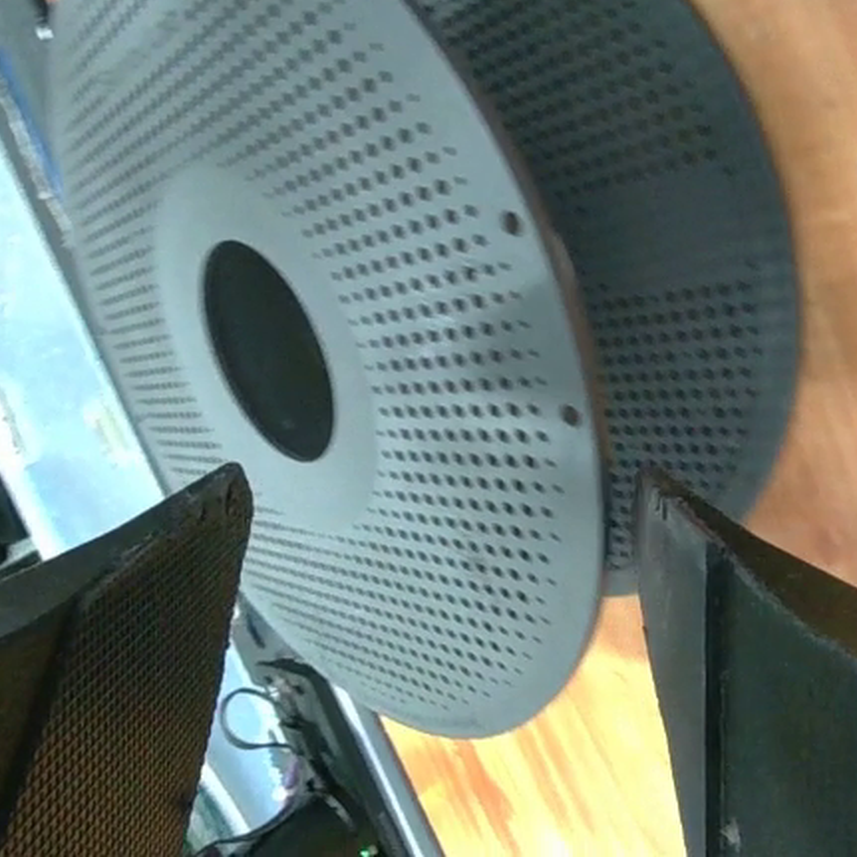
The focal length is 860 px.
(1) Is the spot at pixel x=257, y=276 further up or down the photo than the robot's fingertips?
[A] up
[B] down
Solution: A
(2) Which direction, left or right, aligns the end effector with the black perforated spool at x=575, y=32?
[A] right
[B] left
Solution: A
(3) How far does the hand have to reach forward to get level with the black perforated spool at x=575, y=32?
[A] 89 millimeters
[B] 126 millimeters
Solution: A
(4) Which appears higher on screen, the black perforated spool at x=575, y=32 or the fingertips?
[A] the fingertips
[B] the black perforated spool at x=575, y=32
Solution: B
